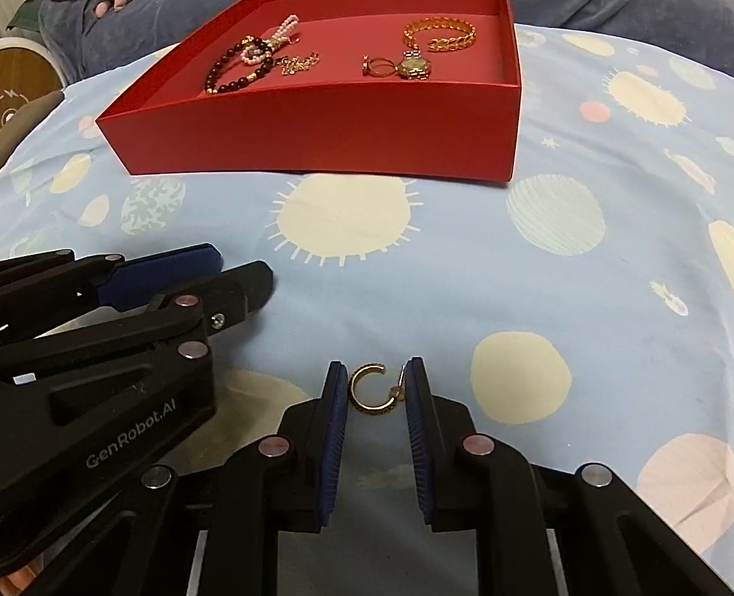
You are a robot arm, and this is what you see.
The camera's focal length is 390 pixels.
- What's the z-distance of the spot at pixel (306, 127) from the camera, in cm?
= 16.4
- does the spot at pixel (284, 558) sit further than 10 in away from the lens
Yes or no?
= No
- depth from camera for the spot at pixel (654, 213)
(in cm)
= 14.7
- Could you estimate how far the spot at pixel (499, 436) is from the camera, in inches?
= 4.5
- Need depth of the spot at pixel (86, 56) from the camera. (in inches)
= 31.0
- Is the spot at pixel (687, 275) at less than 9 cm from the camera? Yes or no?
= No
